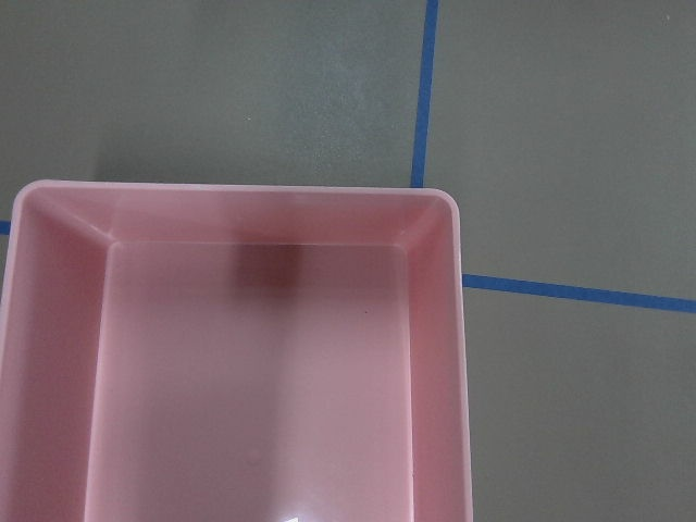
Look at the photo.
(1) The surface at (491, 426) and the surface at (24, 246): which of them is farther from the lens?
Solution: surface at (491, 426)
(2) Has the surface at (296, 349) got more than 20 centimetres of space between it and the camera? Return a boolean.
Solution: true
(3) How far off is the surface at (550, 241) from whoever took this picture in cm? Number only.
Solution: 39.8
